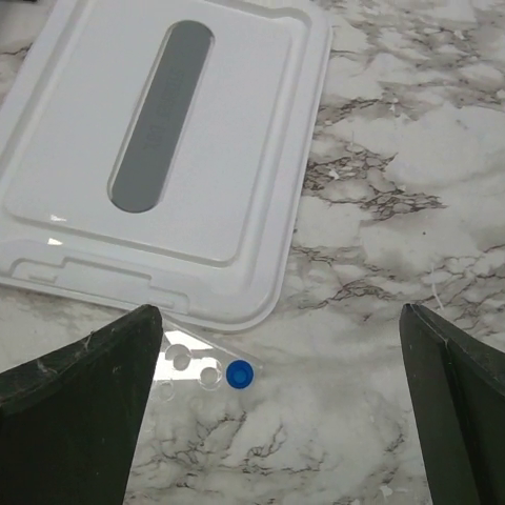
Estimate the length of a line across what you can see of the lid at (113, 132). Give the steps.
Actual size ≈ 21.0 cm
Edges: (1, 109), (303, 173)
Apparent size = sqrt((303 - 1)^2 + (173 - 109)^2) = 309 px
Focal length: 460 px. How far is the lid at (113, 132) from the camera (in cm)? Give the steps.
Depth = focal length * actual size / apparent size = 460 * 21.0 / 309 = 31.3 cm
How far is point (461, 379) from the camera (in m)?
0.096
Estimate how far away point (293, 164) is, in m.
0.331
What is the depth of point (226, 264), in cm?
30.1
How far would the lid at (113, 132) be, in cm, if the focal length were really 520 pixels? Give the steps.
Depth = focal length * actual size / apparent size = 520 * 21.0 / 309 = 35.3 cm
